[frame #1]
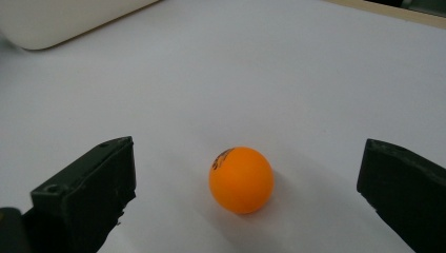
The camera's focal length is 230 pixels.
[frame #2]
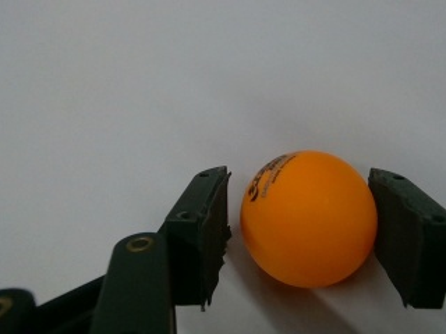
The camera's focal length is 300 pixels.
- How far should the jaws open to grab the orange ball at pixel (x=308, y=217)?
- 3.3 cm
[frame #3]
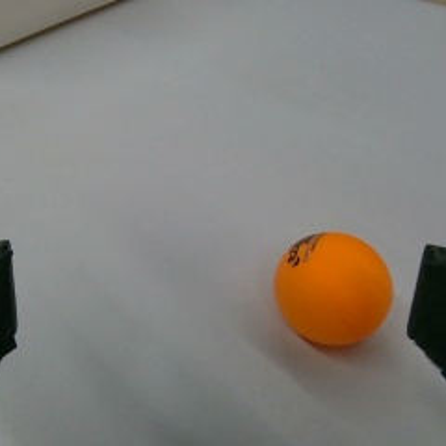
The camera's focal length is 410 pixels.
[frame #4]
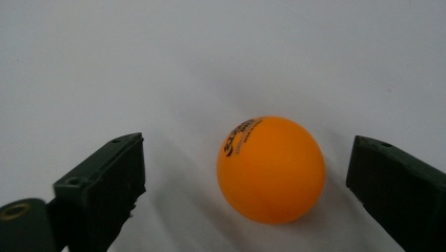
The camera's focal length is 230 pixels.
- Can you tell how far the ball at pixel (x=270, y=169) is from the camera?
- 7.3 cm
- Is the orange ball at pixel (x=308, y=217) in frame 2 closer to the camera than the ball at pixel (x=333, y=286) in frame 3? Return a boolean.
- true
